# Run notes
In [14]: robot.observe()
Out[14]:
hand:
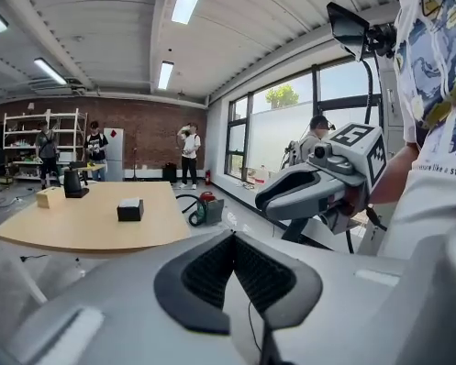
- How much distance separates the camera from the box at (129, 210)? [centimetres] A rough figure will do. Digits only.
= 60
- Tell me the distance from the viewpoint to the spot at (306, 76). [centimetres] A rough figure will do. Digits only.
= 169
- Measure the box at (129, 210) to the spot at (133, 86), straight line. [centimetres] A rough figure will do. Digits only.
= 447
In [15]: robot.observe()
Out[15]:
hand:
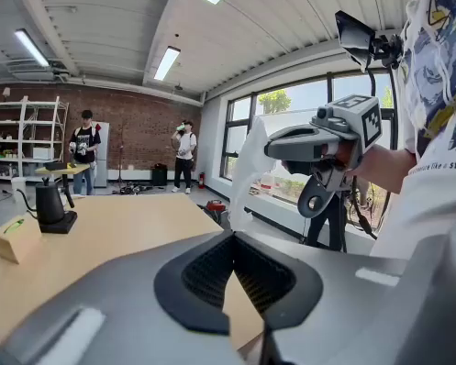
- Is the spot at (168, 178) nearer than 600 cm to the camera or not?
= yes
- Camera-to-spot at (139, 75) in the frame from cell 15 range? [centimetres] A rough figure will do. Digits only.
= 256
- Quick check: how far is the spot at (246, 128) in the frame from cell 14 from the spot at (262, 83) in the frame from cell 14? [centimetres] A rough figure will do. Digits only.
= 107
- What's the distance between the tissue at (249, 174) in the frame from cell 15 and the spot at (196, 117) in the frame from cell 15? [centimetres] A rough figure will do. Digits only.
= 457
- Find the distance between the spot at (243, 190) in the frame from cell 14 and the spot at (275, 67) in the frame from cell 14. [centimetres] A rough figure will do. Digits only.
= 246
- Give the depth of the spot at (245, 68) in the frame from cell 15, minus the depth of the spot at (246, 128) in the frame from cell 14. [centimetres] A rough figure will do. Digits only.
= -87
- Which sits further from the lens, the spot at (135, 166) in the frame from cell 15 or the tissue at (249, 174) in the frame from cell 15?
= spot at (135, 166) in the frame from cell 15
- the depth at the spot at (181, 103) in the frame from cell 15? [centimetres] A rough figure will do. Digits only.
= 371
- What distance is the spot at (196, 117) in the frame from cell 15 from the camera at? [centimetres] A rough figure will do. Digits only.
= 412
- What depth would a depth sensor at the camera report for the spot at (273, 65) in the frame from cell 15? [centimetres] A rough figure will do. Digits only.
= 184
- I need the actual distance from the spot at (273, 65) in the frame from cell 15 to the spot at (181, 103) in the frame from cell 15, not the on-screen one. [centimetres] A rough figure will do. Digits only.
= 295
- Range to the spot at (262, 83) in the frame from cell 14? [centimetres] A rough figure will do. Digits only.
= 242
